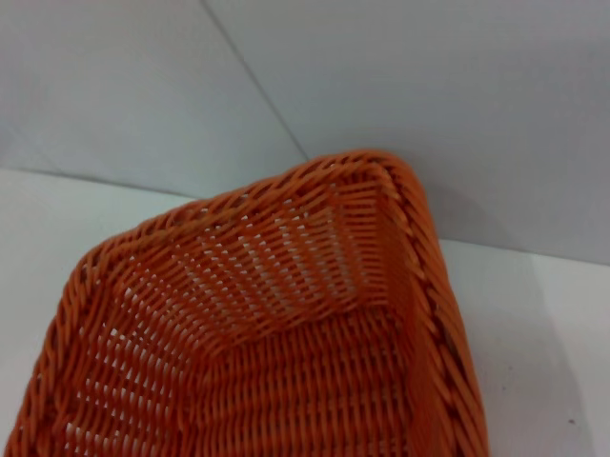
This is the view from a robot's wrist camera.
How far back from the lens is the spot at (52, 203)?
55.7 cm.
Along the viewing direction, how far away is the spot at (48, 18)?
32.5 cm.
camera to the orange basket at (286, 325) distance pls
35.5 cm.
